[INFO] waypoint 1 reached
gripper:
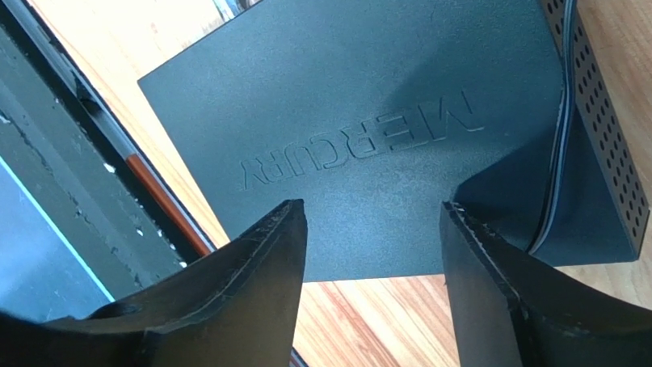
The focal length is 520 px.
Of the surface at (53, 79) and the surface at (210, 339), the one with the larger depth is the surface at (53, 79).
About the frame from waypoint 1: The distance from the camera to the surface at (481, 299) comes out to 10 cm.
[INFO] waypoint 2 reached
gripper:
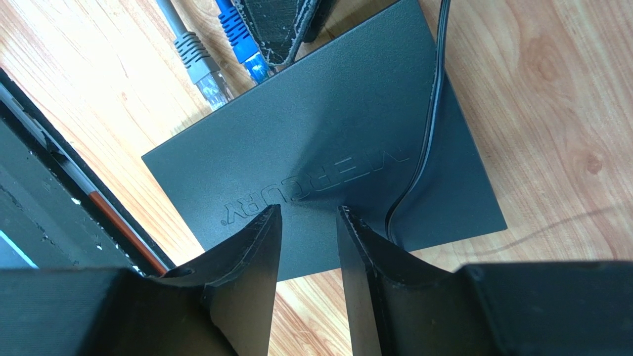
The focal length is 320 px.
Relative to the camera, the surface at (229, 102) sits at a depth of 15 cm.
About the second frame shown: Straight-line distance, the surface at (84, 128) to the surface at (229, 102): 14 cm.
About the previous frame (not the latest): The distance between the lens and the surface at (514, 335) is 8 cm.
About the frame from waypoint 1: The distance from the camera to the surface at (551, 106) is 11 cm.
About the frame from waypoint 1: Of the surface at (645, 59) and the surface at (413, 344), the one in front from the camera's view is the surface at (645, 59).
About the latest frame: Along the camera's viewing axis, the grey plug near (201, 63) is 15 cm out.
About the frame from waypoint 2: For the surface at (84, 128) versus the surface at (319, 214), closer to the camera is the surface at (319, 214).
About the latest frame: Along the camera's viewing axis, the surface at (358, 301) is 8 cm out.
